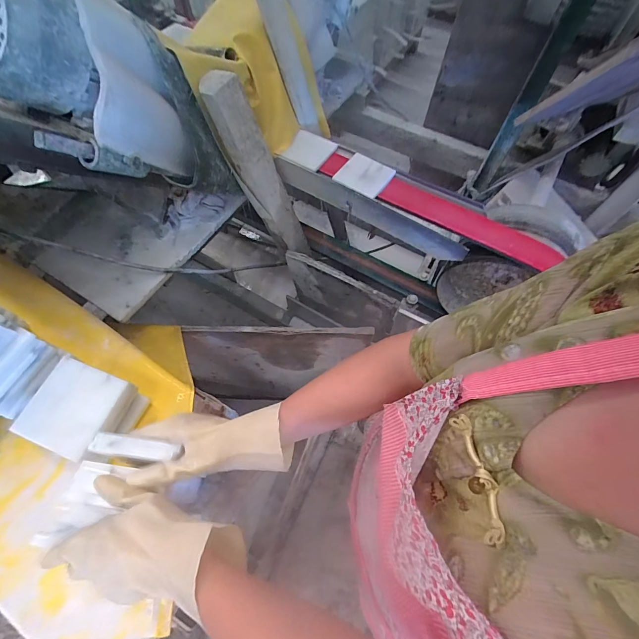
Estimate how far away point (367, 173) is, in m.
0.710
